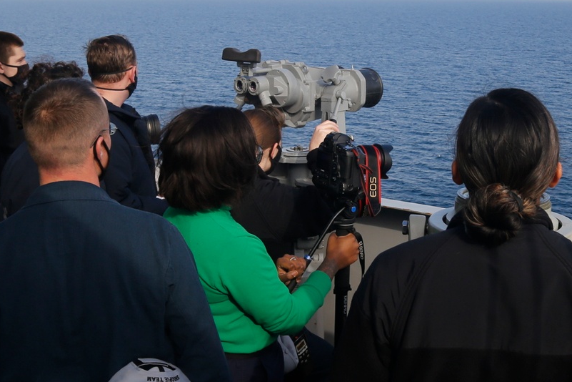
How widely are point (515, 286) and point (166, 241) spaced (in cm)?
72

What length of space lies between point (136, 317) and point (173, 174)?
1.53 ft

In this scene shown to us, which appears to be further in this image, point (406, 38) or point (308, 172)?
point (406, 38)

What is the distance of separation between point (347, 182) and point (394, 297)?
3.21 ft

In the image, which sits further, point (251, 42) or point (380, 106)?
point (251, 42)

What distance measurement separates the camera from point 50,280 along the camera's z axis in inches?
60.0

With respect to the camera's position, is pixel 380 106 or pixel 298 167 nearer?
pixel 298 167

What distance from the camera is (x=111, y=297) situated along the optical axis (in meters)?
1.53

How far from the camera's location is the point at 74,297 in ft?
5.02

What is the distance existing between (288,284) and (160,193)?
60 cm

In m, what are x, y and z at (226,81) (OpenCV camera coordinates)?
(-2.66, -4.93, 32.61)

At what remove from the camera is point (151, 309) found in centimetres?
156

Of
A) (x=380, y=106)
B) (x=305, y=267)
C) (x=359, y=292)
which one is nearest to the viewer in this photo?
(x=359, y=292)

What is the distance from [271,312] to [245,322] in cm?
12

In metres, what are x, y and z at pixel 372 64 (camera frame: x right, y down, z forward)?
(5.04, -7.35, 42.39)

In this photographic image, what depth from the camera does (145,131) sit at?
3.06m

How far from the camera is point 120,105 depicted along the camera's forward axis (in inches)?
121

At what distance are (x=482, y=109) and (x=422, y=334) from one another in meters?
0.43

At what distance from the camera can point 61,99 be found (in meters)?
1.61

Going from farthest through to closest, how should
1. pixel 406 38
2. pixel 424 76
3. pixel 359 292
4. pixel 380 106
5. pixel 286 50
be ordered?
pixel 406 38 > pixel 286 50 > pixel 424 76 > pixel 380 106 > pixel 359 292

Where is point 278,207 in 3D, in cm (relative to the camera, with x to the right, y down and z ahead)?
(-2, 6, 251)

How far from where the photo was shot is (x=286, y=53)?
152 feet

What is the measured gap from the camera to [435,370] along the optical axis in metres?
1.32
